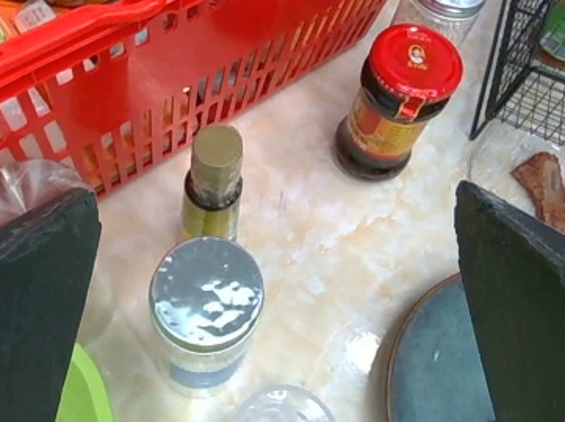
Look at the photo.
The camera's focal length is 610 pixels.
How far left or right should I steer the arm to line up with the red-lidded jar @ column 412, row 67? 3.7 inches right
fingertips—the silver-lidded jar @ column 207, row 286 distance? 6.8 inches
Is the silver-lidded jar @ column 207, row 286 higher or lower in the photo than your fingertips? lower
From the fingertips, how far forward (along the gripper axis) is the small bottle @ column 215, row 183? 4.8 inches
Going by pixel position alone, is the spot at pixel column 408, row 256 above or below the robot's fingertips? below
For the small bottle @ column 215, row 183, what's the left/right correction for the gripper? 1.3 inches left
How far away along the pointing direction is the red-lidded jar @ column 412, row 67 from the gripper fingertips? 8.6 inches
